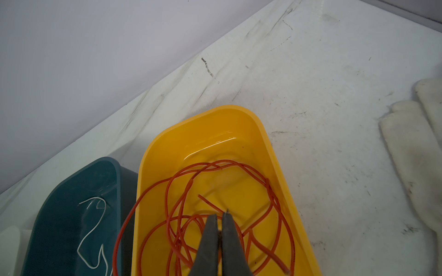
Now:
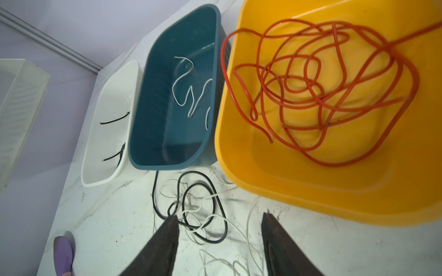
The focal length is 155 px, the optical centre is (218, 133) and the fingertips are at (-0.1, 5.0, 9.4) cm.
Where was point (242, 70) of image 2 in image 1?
[150, 239]
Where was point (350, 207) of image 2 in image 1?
out of view
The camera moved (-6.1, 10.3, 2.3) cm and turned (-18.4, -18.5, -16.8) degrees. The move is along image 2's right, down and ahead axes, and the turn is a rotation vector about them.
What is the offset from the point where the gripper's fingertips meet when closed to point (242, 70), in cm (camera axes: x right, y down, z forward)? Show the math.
Same point in image 1: (150, 239)
Lens distortion: small, but non-square pixels can throw off triangulation
Estimated depth ≈ 19.5 cm
Right of the camera ≈ 3.0 cm
Down from the camera ≈ -7.5 cm
From the fingertips = (right, down, depth) - fingertips = (3.0, -7.5, 19.5) - (-0.1, 5.0, 9.4) = (3.1, -12.5, 10.1) cm
Between the fingers? no
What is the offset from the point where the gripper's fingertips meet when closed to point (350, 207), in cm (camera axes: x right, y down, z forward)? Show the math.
Same point in image 1: out of view, so can't triangulate
Estimated depth ≈ 9.9 cm
Right of the camera ≈ 8.5 cm
Down from the camera ≈ 4.4 cm
From the fingertips = (right, down, depth) - fingertips = (8.5, 4.4, 9.9) - (-0.1, 5.0, 9.4) = (8.6, -0.6, 0.5) cm
Between the fingers? no
